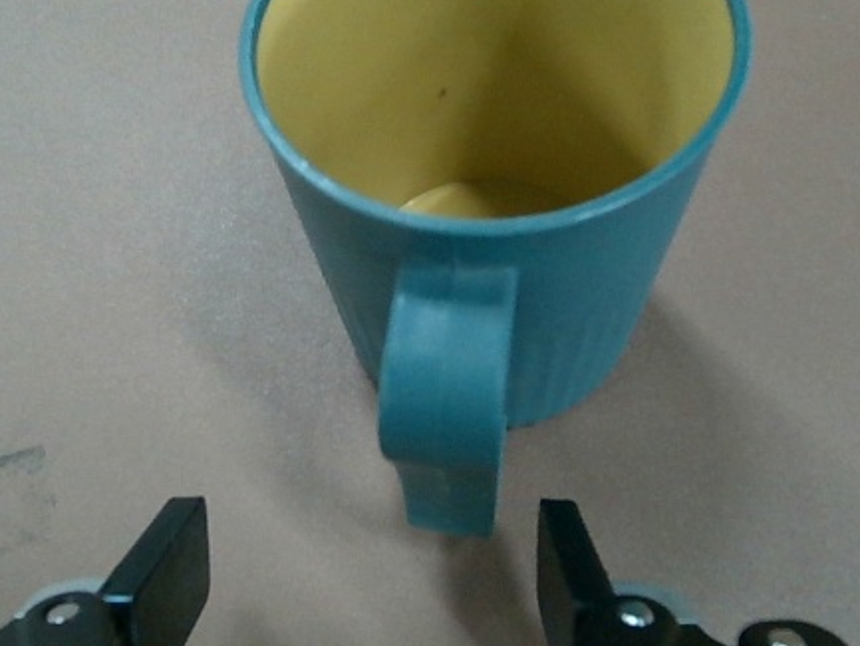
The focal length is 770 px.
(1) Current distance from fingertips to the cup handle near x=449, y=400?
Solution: around 73mm
